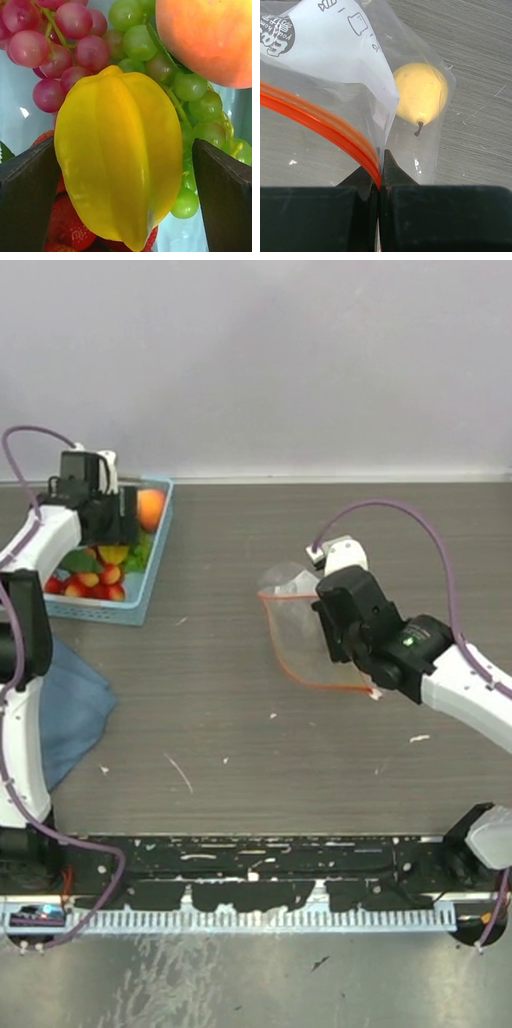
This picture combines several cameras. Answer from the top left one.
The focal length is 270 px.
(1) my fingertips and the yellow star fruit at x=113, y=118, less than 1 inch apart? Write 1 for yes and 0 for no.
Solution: 0
